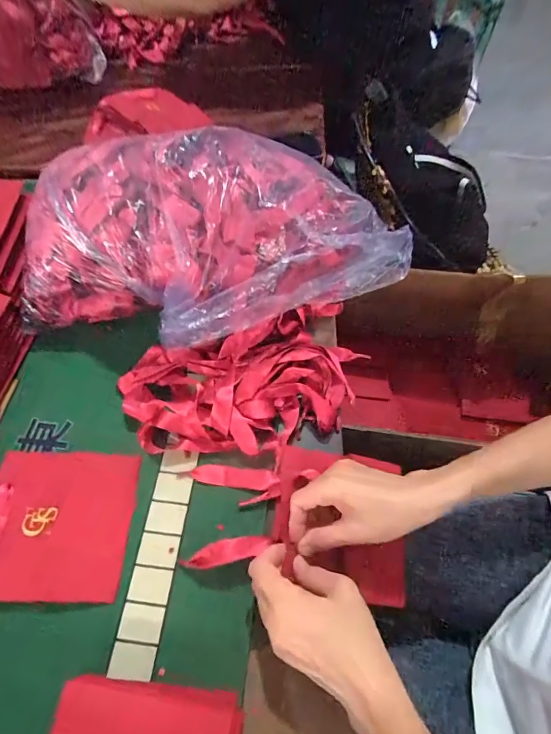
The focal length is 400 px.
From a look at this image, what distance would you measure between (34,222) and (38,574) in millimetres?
376

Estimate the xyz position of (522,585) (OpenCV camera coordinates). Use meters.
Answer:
(0.261, 0.232, 0.419)

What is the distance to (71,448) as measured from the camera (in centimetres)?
45.6

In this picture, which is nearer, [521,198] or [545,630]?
[545,630]

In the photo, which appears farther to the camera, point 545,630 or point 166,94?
point 166,94

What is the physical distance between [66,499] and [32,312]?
23.3 centimetres

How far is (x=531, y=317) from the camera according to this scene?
0.738 metres

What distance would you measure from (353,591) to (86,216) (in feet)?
1.423

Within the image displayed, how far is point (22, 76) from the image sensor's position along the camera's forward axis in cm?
81.1

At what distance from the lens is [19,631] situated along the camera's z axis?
375 millimetres

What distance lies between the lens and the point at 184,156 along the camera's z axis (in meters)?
0.401

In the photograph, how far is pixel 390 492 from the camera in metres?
0.351

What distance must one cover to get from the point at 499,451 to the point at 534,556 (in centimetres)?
15.1

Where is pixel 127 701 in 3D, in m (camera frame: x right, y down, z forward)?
(-0.120, 0.272, 0.321)

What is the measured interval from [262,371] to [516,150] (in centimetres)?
171.4

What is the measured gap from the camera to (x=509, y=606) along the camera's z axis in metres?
0.422

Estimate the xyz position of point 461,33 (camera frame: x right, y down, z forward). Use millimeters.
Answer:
(408, -732, 868)

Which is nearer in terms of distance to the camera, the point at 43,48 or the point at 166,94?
the point at 166,94

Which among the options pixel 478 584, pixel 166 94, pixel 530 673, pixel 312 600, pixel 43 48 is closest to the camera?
pixel 312 600

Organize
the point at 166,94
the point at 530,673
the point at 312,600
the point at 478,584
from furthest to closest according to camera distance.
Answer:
1. the point at 166,94
2. the point at 478,584
3. the point at 530,673
4. the point at 312,600

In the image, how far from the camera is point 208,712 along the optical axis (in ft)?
1.068

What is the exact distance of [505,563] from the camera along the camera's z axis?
433 mm

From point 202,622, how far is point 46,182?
0.495 metres
